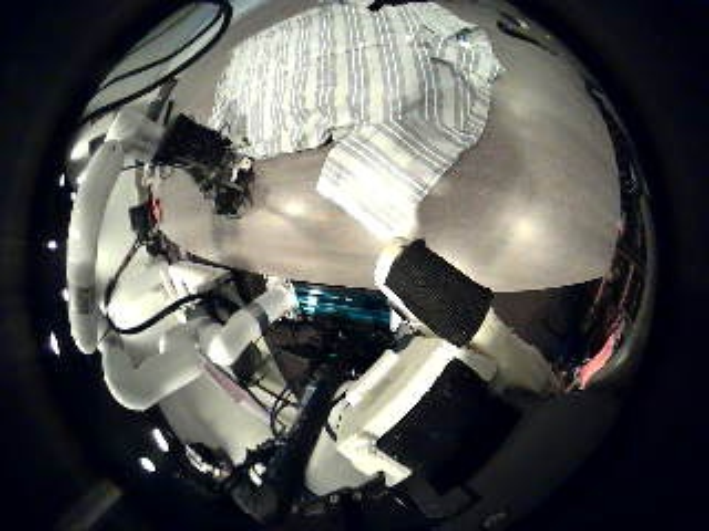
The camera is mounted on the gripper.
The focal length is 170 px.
Question: Which is the more faraway one, pixel (329, 293) or pixel (355, 122)?
Answer: Pixel (329, 293) sits farther back.

Question: Depth-wise, which is further back, pixel (382, 206) or pixel (235, 326)?
Answer: Pixel (235, 326) is deeper.

Question: Say the depth of pixel (213, 355).
Answer: I'd say 297 mm.

Question: Assess if pixel (497, 255) is at a larger distance from the camera than pixel (262, 266).
Answer: nope

Question: So how far is pixel (213, 355) from pixel (497, 255)?
Answer: Close to 633 mm.

Question: Between pixel (355, 122) and pixel (262, 266), how far is it?
Answer: They're about 420 mm apart.

